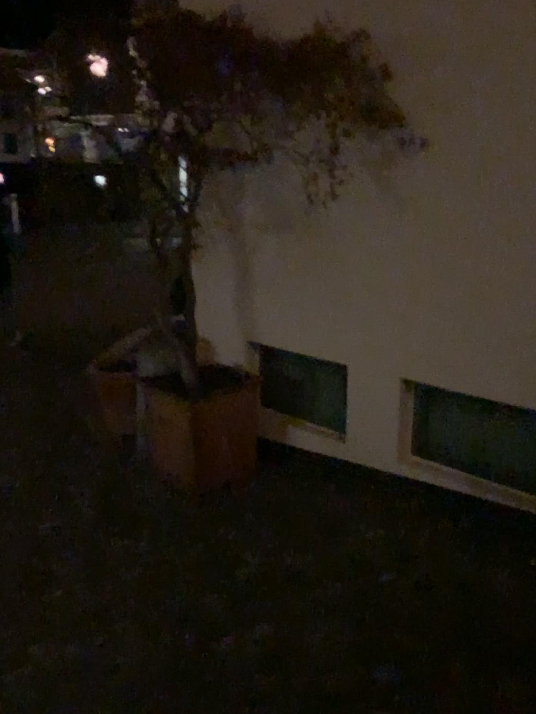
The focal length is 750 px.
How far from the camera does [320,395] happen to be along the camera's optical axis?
13.3 feet

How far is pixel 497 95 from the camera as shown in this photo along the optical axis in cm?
295

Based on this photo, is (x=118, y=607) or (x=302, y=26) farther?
(x=302, y=26)

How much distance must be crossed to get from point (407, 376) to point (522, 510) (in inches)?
31.3

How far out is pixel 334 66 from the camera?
126 inches

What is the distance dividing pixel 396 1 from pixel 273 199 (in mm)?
1183

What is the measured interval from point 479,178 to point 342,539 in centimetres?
164

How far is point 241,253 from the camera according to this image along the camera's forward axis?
427cm

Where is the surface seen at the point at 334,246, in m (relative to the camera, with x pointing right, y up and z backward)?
(0.33, 0.55, -3.74)

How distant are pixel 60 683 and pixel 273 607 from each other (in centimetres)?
80

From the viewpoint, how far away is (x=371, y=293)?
361 cm

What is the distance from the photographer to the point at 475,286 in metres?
3.17

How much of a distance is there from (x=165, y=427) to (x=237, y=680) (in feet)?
5.96

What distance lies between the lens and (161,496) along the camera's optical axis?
4013 mm

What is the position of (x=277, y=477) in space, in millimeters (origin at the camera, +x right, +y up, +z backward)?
(50, -663, -4110)

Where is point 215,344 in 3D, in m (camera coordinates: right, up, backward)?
(-0.31, 0.08, -4.54)

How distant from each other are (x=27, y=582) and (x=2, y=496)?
118cm

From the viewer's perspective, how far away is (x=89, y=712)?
220 centimetres

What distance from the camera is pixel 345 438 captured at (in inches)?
155
